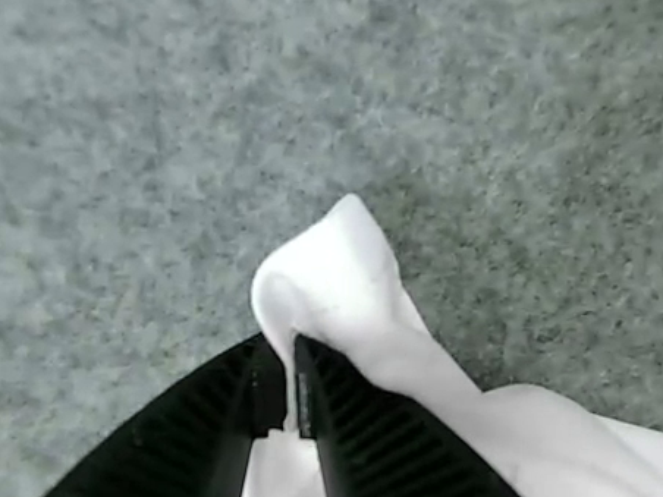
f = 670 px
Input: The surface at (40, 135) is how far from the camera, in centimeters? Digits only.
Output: 11.3
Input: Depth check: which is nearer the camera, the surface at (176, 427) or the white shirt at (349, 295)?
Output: surface at (176, 427)
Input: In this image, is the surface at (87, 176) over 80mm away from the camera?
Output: Yes
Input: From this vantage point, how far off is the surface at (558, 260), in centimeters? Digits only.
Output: 12.8
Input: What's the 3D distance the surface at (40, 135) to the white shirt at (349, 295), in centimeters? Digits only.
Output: 6.0
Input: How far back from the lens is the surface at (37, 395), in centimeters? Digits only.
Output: 12.5
